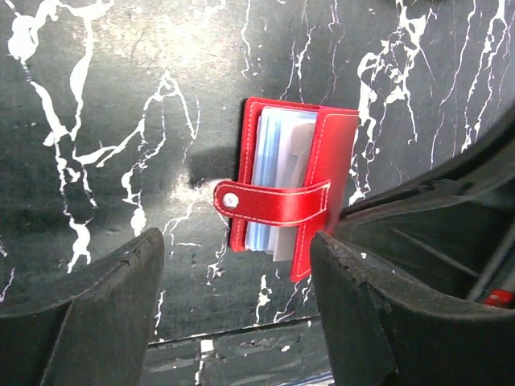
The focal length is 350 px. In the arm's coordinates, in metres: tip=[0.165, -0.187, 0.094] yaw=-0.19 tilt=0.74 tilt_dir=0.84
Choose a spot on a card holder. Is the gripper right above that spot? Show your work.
Card holder: at (305, 207)
Where the gripper would land: (182, 194)
Gap right in the picture ~ 0.055 m
Gap up in the picture ~ 0.000 m
Picture right, in the arm's axes = (cos(yaw), sin(yaw)) = (cos(-0.19), sin(-0.19)) = (0.982, -0.189)
Picture up, in the arm's axes = (-sin(yaw), cos(yaw)) = (0.189, 0.982)
Move = gap right * picture right + gap up * picture up = 0.055 * (0.982, -0.189) + 0.000 * (0.189, 0.982) = (0.054, -0.010) m
New position = tip + move = (0.165, -0.187) + (0.054, -0.010) = (0.219, -0.197) m
Length of the move = sqrt(0.054**2 + (-0.010)**2) = 0.055 m
Lined up (within 0.02 m)? 0.055 >= 0.02, so no
